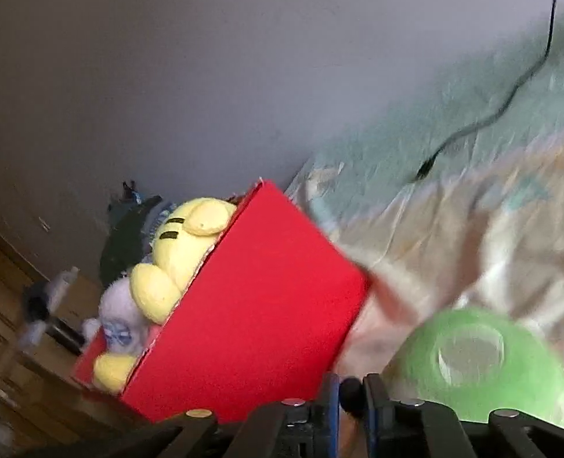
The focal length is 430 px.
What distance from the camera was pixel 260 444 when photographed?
72 mm

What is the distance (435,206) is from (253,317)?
0.191 meters

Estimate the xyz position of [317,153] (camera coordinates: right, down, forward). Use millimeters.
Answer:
(63, -138, 789)

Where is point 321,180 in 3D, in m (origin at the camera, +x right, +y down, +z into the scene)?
(0.059, -0.075, 0.662)

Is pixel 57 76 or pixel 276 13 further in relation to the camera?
pixel 57 76

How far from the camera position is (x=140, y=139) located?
104.7 cm

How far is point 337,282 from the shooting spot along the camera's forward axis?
340 millimetres

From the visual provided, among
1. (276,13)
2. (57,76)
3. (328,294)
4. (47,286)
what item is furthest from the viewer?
(47,286)

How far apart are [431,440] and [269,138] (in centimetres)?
82.2

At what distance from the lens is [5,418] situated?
2.091 metres

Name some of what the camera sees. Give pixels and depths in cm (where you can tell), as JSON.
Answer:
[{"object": "yellow plush", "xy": [181, 249], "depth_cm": 28.3}, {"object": "green plush toy", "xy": [483, 364]}]

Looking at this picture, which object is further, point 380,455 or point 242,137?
point 242,137

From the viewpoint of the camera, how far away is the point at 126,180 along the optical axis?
1.206 m

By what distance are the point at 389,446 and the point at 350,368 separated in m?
0.213

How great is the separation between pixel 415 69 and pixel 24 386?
266.7 cm

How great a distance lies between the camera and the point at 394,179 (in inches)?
18.78

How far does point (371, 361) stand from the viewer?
0.282 metres

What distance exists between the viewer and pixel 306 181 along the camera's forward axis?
710 millimetres
